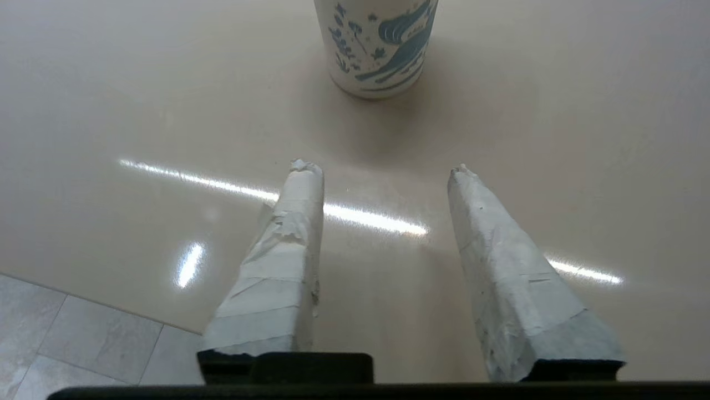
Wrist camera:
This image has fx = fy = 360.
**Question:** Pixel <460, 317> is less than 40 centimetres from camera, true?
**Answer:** Yes.

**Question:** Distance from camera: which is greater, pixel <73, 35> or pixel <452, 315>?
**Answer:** pixel <73, 35>

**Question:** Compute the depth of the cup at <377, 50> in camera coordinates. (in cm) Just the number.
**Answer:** 16.3

